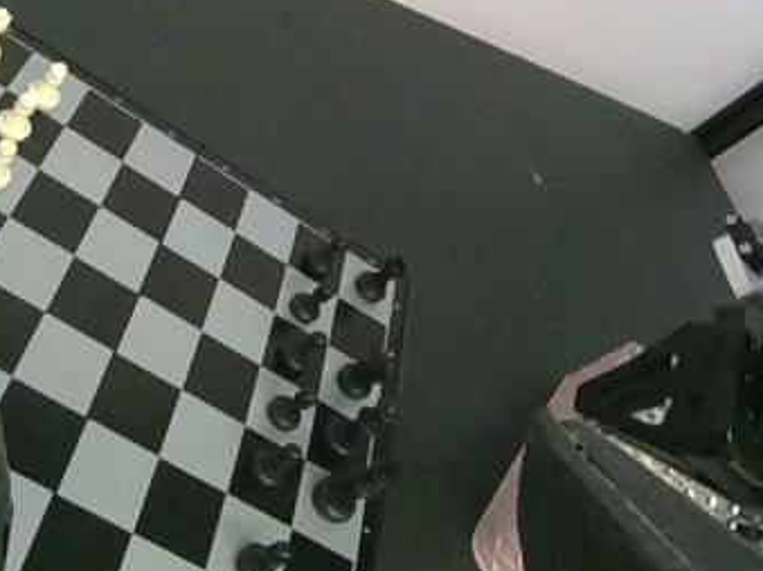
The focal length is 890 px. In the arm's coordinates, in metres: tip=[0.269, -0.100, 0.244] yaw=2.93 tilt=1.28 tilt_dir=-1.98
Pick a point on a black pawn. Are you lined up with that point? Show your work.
Black pawn: at (262, 560)
Spot straight below the gripper: below the picture
Error right in the picture: about 0.132 m
Error up in the picture: about 0.081 m
Picture right, in the arm's axes = (cos(yaw), sin(yaw)) = (cos(2.93), sin(2.93)) = (-0.978, 0.210)
Picture up, in the arm's axes = (-sin(yaw), cos(yaw)) = (-0.210, -0.978)
Move = error right * picture right + error up * picture up = 0.132 * (-0.978, 0.210) + 0.081 * (-0.210, -0.978) = (-0.146, -0.051) m
Goal = tip + move = (0.269, -0.100) + (-0.146, -0.051) = (0.123, -0.151) m
Length of the move = sqrt((-0.146)^2 + (-0.051)^2) = 0.155 m
Lined up (within 0.02 m)? 0.155 >= 0.02, so no
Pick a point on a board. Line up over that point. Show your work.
Board: at (120, 318)
Spot straight below the gripper: below the picture
Error right in the picture: about 0.064 m
Error up in the picture: about 0.167 m
Picture right, in the arm's axes = (cos(yaw), sin(yaw)) = (cos(2.93), sin(2.93)) = (-0.978, 0.210)
Picture up, in the arm's axes = (-sin(yaw), cos(yaw)) = (-0.210, -0.978)
Move = error right * picture right + error up * picture up = 0.064 * (-0.978, 0.210) + 0.167 * (-0.210, -0.978) = (-0.098, -0.150) m
Goal = tip + move = (0.269, -0.100) + (-0.098, -0.150) = (0.171, -0.250) m
Length of the move = sqrt((-0.098)^2 + (-0.150)^2) = 0.179 m
Lined up before the move (within 0.02 m)? 0.179 >= 0.02, so no
